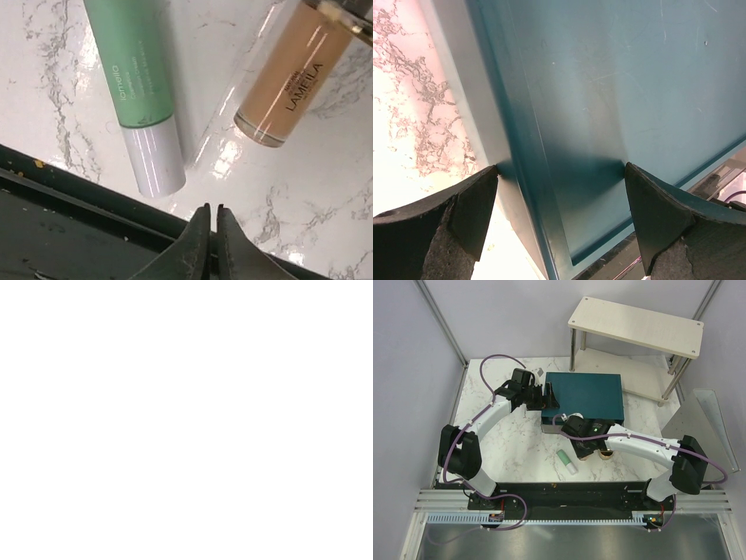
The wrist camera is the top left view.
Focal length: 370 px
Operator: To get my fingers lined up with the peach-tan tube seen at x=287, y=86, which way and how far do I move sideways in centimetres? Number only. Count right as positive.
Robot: 3.6
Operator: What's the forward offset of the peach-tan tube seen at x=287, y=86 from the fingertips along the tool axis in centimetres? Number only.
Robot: 6.7
